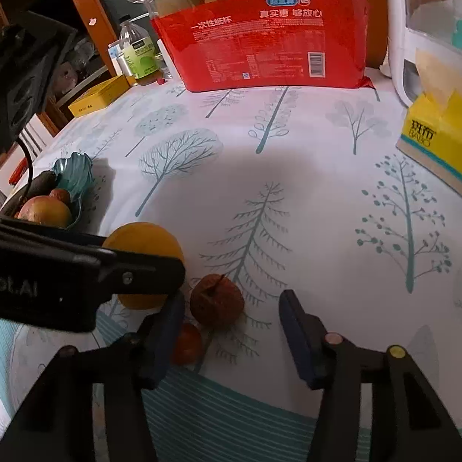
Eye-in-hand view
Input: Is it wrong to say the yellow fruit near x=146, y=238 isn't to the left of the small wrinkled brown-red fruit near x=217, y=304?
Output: yes
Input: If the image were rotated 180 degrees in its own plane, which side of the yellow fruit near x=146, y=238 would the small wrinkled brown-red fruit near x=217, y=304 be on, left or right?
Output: left
